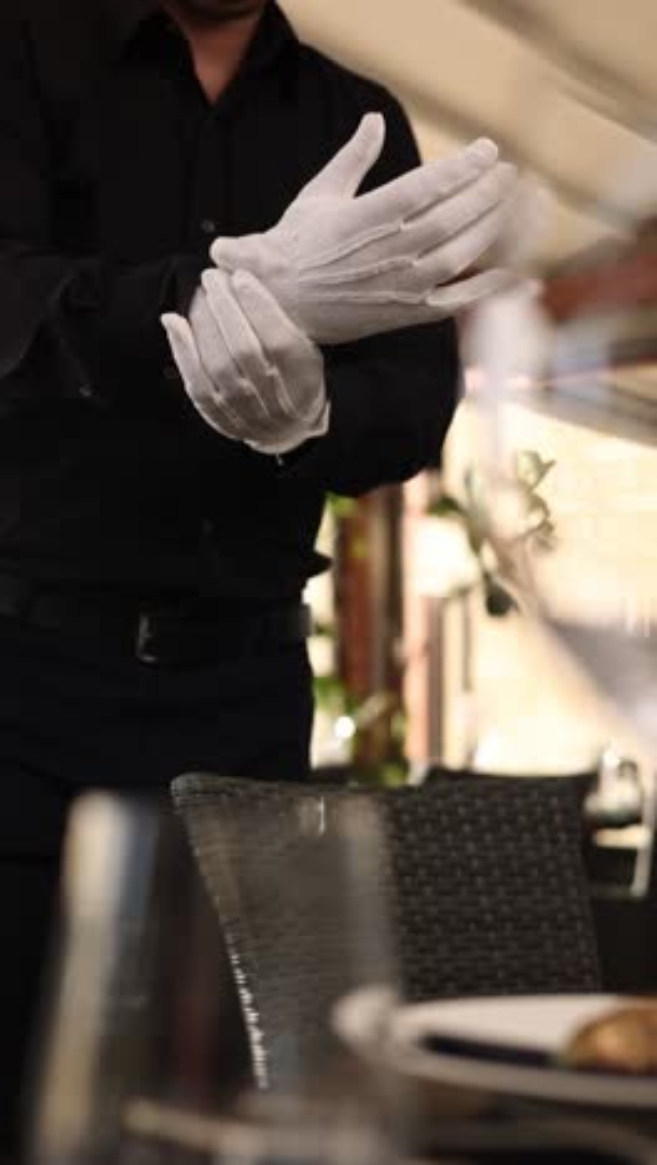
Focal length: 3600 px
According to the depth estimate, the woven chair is 14.2 ft from the camera.
